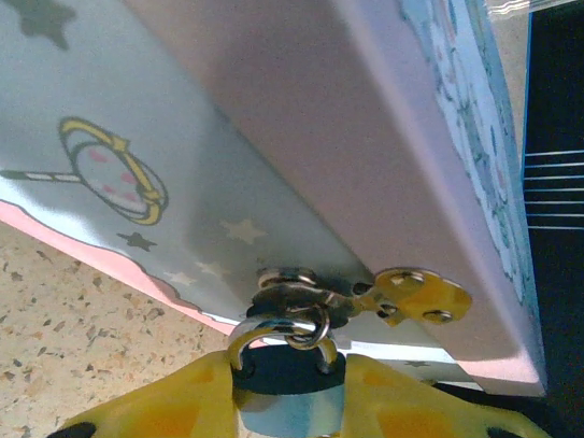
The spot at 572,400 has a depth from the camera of 0.136 m.
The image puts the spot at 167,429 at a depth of 0.069 m.
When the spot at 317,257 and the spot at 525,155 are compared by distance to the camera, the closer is the spot at 317,257.
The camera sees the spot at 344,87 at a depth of 0.044 m.
